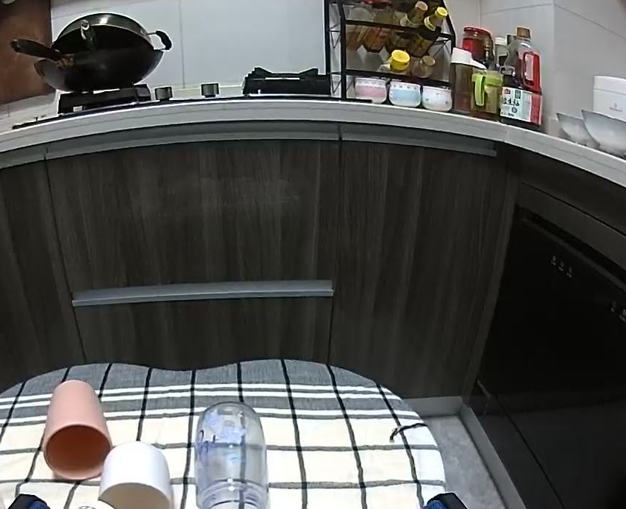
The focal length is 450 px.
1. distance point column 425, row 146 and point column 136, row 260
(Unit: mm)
654 millimetres
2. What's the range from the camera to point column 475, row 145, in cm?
93.3 centimetres
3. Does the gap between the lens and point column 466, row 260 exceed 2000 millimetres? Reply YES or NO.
NO
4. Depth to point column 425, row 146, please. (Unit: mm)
923 millimetres
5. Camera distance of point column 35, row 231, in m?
0.845 metres
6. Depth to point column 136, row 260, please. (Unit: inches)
36.0 inches
